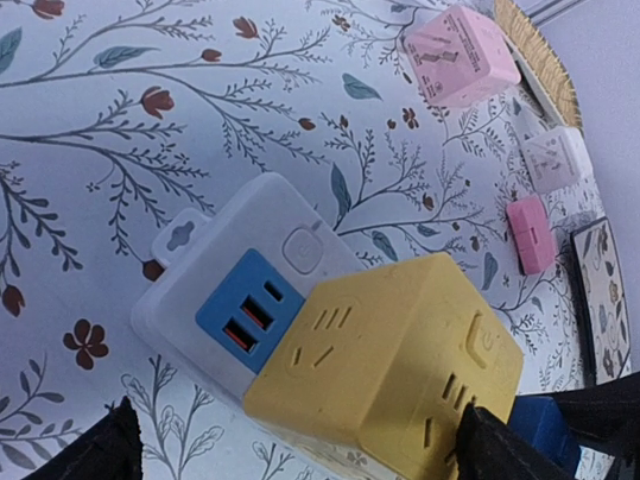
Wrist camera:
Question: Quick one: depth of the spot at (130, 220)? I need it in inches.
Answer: Approximately 5.7 in.

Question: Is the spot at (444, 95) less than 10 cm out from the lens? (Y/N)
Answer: N.

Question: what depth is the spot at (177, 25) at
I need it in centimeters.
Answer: Approximately 17.3 cm.

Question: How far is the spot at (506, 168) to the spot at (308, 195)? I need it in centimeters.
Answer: Approximately 23.0 cm.

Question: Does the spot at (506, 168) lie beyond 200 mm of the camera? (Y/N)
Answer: Y.

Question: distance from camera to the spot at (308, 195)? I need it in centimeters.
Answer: Approximately 19.7 cm.

